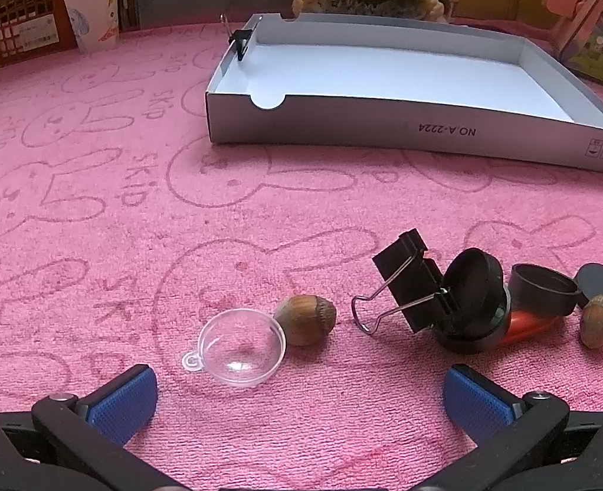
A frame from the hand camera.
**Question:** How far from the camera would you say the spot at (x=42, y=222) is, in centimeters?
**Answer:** approximately 22.1 centimeters

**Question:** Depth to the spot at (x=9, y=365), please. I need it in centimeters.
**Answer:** approximately 15.3 centimeters

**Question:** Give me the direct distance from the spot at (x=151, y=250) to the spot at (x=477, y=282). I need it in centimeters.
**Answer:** approximately 14.6 centimeters

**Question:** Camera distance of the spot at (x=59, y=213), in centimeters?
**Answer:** approximately 22.6 centimeters

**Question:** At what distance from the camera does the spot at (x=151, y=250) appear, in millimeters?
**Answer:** approximately 204 millimeters

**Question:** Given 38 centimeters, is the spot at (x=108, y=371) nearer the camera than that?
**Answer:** yes

